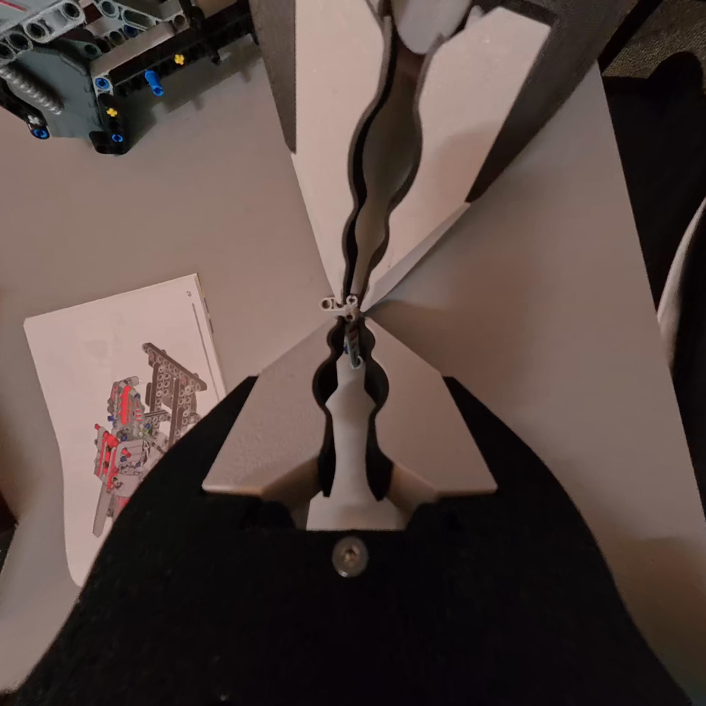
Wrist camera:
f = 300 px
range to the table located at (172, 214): 17.8 cm
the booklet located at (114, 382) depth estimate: 19.2 cm
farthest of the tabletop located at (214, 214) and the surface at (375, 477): the tabletop located at (214, 214)
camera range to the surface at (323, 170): 10.1 cm
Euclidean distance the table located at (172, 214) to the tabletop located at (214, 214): 2.7 cm
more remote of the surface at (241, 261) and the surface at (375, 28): the surface at (241, 261)
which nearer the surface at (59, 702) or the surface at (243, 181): the surface at (59, 702)
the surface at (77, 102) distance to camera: 15.0 cm
